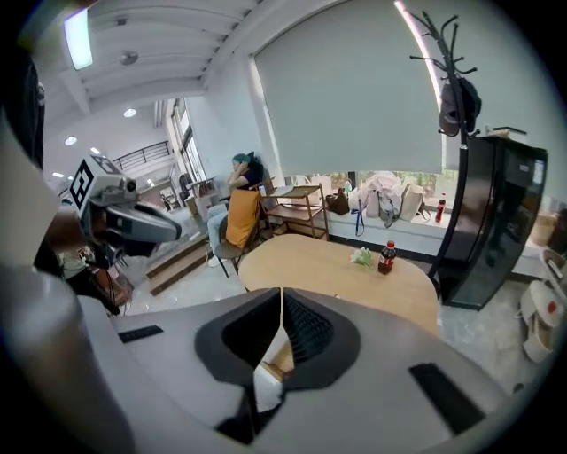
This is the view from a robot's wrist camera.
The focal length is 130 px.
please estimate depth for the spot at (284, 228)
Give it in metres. 1.82
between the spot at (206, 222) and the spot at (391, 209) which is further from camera spot at (206, 222)
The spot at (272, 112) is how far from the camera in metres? 1.39
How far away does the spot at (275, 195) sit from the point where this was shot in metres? 1.30
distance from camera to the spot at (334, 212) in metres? 1.28
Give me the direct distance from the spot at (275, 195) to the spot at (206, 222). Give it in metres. 1.86
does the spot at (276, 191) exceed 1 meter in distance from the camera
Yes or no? yes
